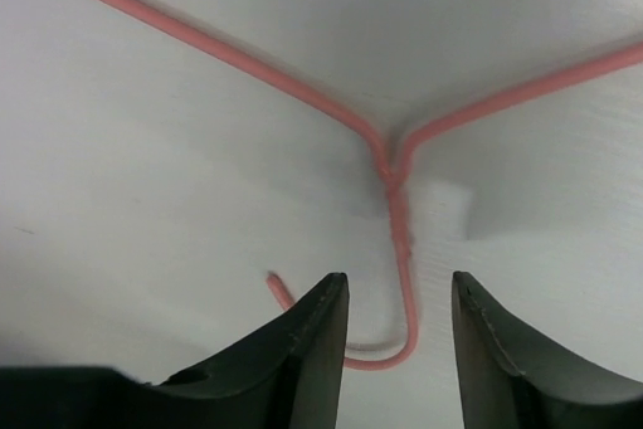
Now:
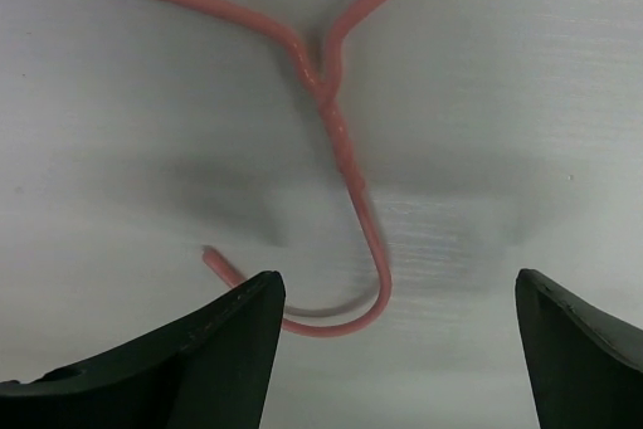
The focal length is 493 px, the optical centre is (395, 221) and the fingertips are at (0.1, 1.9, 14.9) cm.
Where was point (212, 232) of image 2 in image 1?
[276, 257]
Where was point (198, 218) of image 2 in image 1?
[268, 243]
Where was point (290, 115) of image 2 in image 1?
[361, 191]
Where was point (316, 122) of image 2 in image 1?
[381, 202]
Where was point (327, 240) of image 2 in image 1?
[372, 289]
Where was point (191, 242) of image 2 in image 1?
[259, 266]
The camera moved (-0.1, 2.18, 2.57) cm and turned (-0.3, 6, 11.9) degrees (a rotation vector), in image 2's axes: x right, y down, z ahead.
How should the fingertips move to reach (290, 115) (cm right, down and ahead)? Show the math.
Same point in image 1: (361, 191)
Lens distortion: small
Corrected for the turn = (361, 191) rotated by (0.3, -6, -11.9) degrees = (303, 201)
Parallax in y = 201 - 115 = 86 px
Pixels from centre = 201 - 221 = -20 px
Depth = (focal length * move down - pixels from centre * move ahead) / parallax = (493 * 2.18 - (-20) * 2.57) / 86 = (1074.74 - (-51.4)) / 86 = 1126.14 / 86 = 13.1 cm
Right of the camera = (x - centre x) * depth / focal length = (290 - 395) * 13.1 / 493 = -2.8 cm
Down from the camera = (y - centre y) * depth / focal length = (115 - 221) * 13.1 / 493 = -2.8 cm
Offset = (right, down, depth) - fingertips = (-2.8, -2.8, 13.1) - (0.1, 1.9, 14.9) = (-2.9, -4.7, -1.8) cm
If I closed now, would that point be between the fingertips? no
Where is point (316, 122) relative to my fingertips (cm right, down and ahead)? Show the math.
Same point in image 1: (381, 202)
Lens distortion: small
Corrected for the turn = (381, 202) rotated by (0.3, -6, -11.9) degrees = (325, 208)
Parallax in y = 208 - 122 = 86 px
Pixels from centre = 208 - 221 = -13 px
Depth = (focal length * move down - pixels from centre * move ahead) / parallax = (493 * 2.18 - (-13) * 2.57) / 86 = (1074.74 - (-33.41)) / 86 = 1108.15 / 86 = 12.9 cm
Right of the camera = (x - centre x) * depth / focal length = (316 - 395) * 12.9 / 493 = -2.1 cm
Down from the camera = (y - centre y) * depth / focal length = (122 - 221) * 12.9 / 493 = -2.6 cm
Offset = (right, down, depth) - fingertips = (-2.1, -2.6, 12.9) - (0.1, 1.9, 14.9) = (-2.2, -4.5, -2.0) cm
If I closed now, would that point be between the fingertips? no
